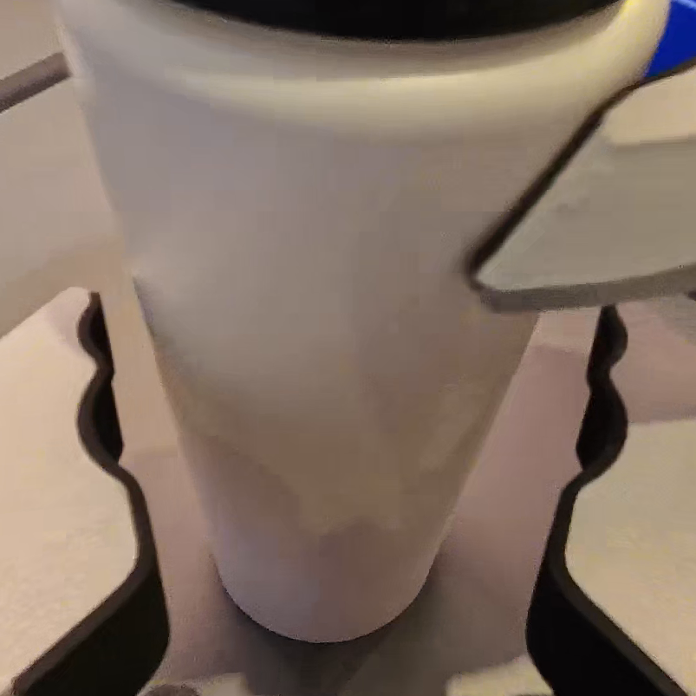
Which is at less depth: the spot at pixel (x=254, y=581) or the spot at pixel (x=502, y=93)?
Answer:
The spot at pixel (x=502, y=93)
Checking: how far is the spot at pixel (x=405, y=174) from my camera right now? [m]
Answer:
0.066 meters
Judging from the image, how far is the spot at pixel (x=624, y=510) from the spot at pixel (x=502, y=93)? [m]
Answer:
0.048 meters
